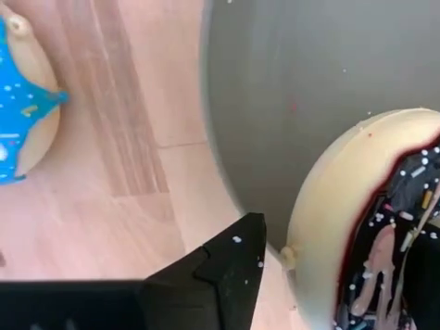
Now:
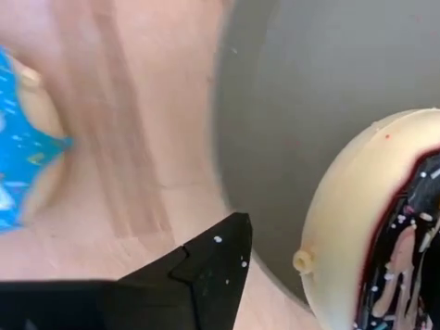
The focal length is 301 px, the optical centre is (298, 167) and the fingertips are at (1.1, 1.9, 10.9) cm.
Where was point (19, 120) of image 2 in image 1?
[9, 70]
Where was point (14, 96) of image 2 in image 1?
[2, 44]
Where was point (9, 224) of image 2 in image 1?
[7, 177]
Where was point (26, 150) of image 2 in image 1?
[17, 102]
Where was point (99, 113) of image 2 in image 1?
[94, 68]
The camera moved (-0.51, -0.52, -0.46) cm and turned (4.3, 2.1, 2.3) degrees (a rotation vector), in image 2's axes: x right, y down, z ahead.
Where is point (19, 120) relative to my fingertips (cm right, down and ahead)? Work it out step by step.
Same point in image 1: (9, 70)
Lens distortion: small
Corrected for the turn = (9, 70) rotated by (-4.3, -2.1, -2.3) degrees = (-10, 103)
Parallax in x = -10 − 19 = -29 px
Pixels from centre = -10 − 298 = -308 px
Depth = (focal length × move right − pixels from centre × move ahead) / parallax = (301 × (-0.51) − (-308) × (-0.46)) / (-29) = (-153.51 − 141.68) / (-29) = -295.19 / (-29) = 10.2 cm
Right of the camera = (x − centre x) × depth / focal length = (19 − 298) × 10.2 / 301 = -9.5 cm
Down from the camera = (y − centre y) × depth / focal length = (120 − 167) × 10.2 / 301 = -1.6 cm
From the fingertips = (right, down, depth) − fingertips = (-9.5, -1.6, 10.2) − (1.1, 1.9, 10.9) = (-10.6, -3.5, -0.7) cm
Between the fingers? no
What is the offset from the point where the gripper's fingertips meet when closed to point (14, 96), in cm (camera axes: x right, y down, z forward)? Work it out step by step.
Same point in image 1: (2, 44)
Lens distortion: small
Corrected for the turn = (2, 44) rotated by (-4.3, -2.1, -2.3) degrees = (-17, 78)
Parallax in x = -17 − 14 = -31 px
Pixels from centre = -17 − 298 = -315 px
Depth = (focal length × move right − pixels from centre × move ahead) / parallax = (301 × (-0.51) − (-315) × (-0.46)) / (-31) = (-153.51 − 144.9) / (-31) = -298.41 / (-31) = 9.6 cm
Right of the camera = (x − centre x) × depth / focal length = (14 − 298) × 9.6 / 301 = -9.1 cm
Down from the camera = (y − centre y) × depth / focal length = (96 − 167) × 9.6 / 301 = -2.3 cm
From the fingertips = (right, down, depth) − fingertips = (-9.1, -2.3, 9.6) − (1.1, 1.9, 10.9) = (-10.2, -4.2, -1.3) cm
Between the fingers? no
